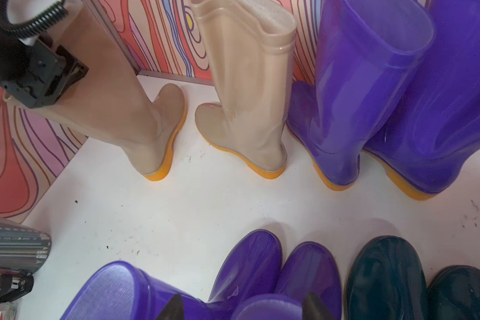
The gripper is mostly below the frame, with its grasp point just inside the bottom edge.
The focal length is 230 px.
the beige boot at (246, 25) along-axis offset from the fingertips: 23.0 cm
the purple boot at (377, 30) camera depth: 18.8 cm
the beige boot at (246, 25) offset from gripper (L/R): left by 0.1 cm
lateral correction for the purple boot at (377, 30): right
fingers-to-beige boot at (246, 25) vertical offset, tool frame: up by 11.0 cm
